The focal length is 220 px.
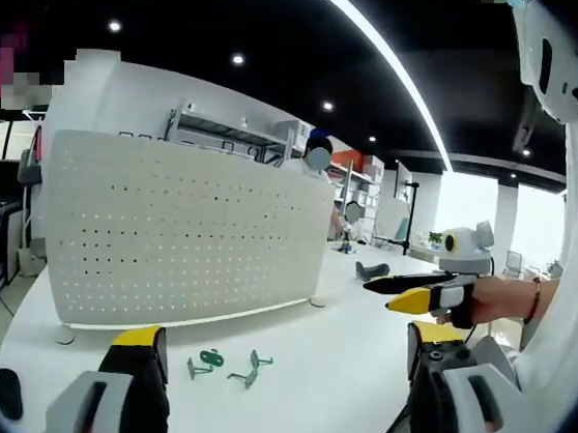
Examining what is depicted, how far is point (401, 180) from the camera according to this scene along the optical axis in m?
1.98

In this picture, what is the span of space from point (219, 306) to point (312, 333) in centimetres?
23.2

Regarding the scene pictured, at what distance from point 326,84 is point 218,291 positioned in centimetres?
334.0

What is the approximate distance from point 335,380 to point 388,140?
518.3 centimetres

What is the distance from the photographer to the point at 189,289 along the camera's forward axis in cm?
40.4

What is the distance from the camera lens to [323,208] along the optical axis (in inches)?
25.10

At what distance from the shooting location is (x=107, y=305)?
0.28 m

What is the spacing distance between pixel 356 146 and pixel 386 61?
361.3 cm

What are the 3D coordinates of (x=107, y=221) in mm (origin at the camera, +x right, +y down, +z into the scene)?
(-311, 4, 280)

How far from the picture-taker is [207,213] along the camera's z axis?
16.19 inches

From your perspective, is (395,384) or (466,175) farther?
(466,175)

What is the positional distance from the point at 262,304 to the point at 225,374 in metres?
0.26

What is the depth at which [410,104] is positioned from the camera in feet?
9.24

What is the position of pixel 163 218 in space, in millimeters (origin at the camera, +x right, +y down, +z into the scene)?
(-228, 1, 352)

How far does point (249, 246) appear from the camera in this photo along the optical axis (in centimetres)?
48.8

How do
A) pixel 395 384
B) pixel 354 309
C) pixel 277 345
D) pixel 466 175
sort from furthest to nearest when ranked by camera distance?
pixel 466 175
pixel 354 309
pixel 277 345
pixel 395 384

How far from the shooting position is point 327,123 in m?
4.23

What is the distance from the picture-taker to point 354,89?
2875 millimetres

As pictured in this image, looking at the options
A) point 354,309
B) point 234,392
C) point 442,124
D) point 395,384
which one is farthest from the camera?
point 442,124

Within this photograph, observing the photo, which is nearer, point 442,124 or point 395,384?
point 395,384

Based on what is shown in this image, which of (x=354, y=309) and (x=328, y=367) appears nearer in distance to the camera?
(x=328, y=367)

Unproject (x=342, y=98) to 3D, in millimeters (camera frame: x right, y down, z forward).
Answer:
(899, -1973, 3224)

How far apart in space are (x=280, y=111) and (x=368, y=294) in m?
3.40
